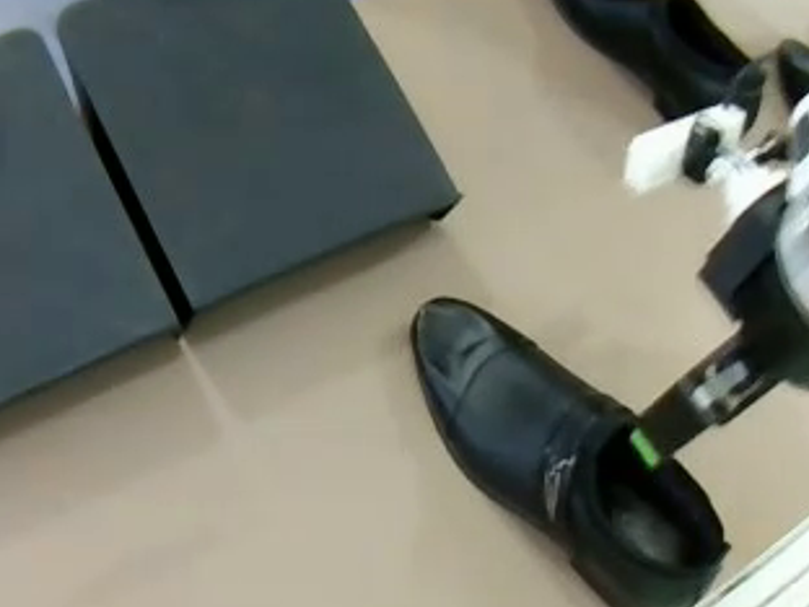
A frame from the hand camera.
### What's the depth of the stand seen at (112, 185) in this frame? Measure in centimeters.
63.7 cm

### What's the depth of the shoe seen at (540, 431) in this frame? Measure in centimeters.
58.7 cm

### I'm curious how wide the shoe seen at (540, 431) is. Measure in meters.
0.099 m

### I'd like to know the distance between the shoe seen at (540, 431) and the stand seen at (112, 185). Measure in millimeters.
336 mm

